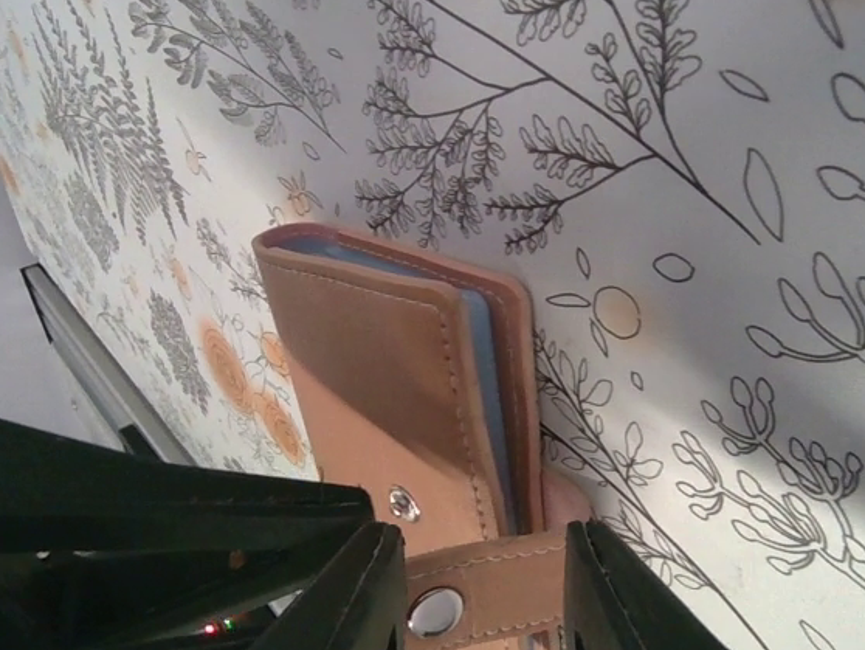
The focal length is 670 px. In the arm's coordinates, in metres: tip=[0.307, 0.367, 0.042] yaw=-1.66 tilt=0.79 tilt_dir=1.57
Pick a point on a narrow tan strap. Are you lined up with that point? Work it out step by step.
Narrow tan strap: at (507, 570)
Going straight down, the gripper lands at: (629, 449)
Error right in the picture ≈ -0.007 m
Error up in the picture ≈ -0.018 m
Picture right, in the arm's axes = (cos(yaw), sin(yaw)) = (cos(-1.66), sin(-1.66)) = (-0.089, -0.996)
Picture up, in the arm's axes = (-sin(yaw), cos(yaw)) = (0.996, -0.089)
Move = error right × picture right + error up × picture up = -0.007 × (-0.089, -0.996) + (-0.018) × (0.996, -0.089) = (-0.017, 0.009) m
New position = tip + move = (0.307, 0.367) + (-0.017, 0.009) = (0.290, 0.376) m
Distance to move = √((-0.017)² + 0.009²) = 0.019 m
Lined up (within 0.02 m)? 0.019 < 0.02, so yes
